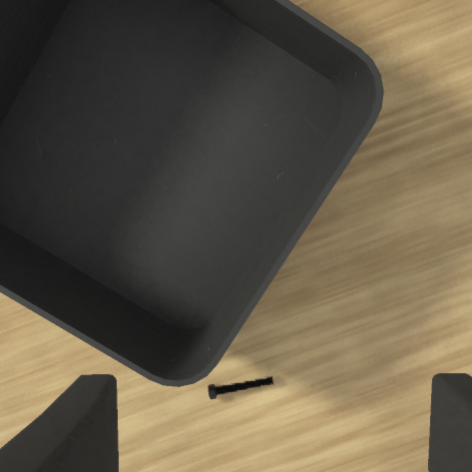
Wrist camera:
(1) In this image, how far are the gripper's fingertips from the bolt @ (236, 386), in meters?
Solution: 0.179
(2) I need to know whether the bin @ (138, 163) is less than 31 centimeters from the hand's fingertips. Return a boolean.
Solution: true
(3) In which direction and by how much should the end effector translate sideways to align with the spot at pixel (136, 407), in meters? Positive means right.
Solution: -0.058
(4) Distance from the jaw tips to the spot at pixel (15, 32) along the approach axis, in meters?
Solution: 0.133
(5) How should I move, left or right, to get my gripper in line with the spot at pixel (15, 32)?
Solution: left
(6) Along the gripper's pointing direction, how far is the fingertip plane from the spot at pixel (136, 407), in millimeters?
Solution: 176
